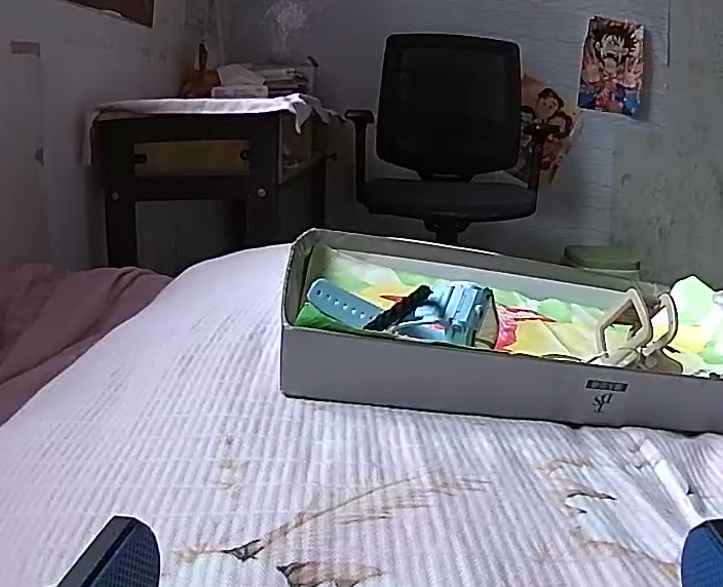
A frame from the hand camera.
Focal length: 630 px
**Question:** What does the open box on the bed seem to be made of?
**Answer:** It seems to be made of cardboard.

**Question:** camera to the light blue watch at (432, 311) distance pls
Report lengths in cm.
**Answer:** 32.8 centimetres

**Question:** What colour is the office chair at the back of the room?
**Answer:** Black

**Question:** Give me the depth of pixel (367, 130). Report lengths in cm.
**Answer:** 189.0 centimetres

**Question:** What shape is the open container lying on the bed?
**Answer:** It is a long, shallow rectangle.

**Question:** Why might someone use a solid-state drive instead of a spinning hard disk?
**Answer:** A solid-state drive has no moving parts and usually reads and writes data much faster.

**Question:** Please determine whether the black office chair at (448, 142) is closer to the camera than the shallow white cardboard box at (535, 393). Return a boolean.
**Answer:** False

